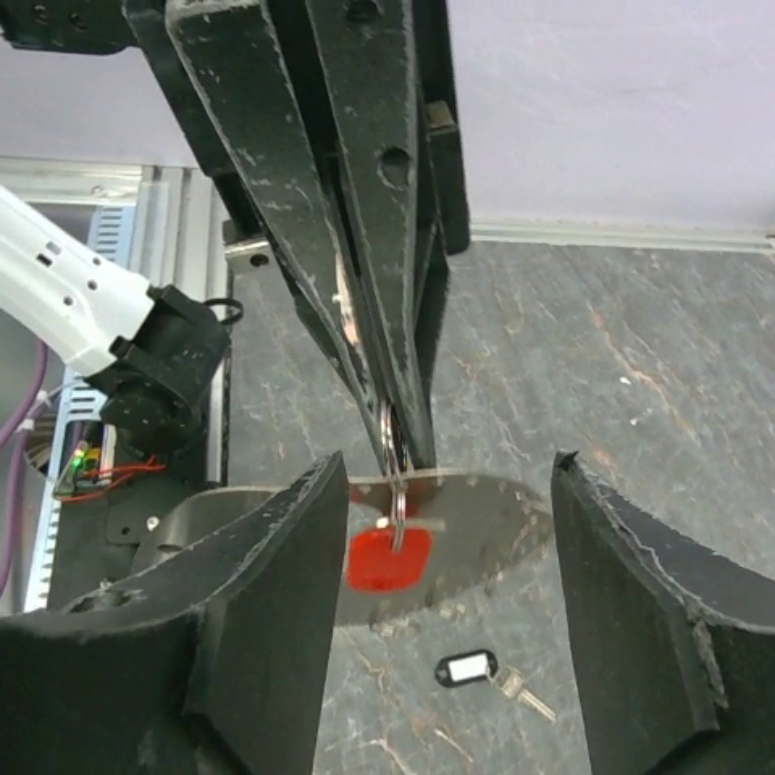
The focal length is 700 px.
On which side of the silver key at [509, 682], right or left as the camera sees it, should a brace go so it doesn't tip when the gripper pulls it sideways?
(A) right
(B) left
(B) left
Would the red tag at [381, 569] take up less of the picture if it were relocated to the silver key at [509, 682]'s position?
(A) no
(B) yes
(B) yes
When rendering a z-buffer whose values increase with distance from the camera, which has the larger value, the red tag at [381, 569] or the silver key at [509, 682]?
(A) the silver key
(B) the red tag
(A) the silver key
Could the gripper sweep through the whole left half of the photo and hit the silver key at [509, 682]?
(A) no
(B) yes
(A) no
